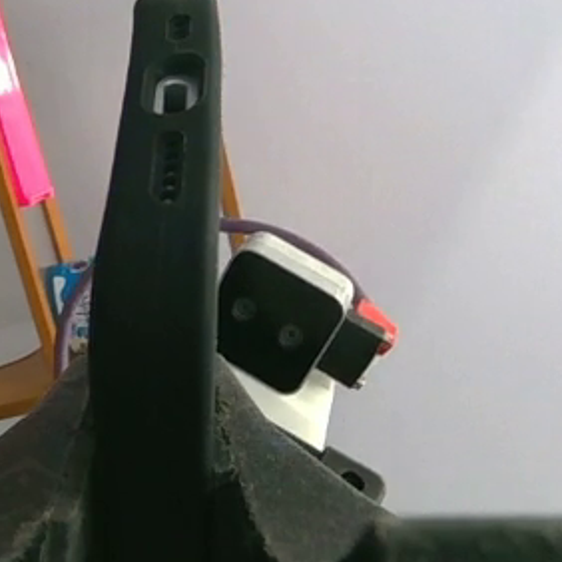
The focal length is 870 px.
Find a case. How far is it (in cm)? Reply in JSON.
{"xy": [166, 222], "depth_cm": 9.7}
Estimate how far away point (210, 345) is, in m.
0.096
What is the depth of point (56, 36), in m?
0.757
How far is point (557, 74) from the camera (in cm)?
73.0
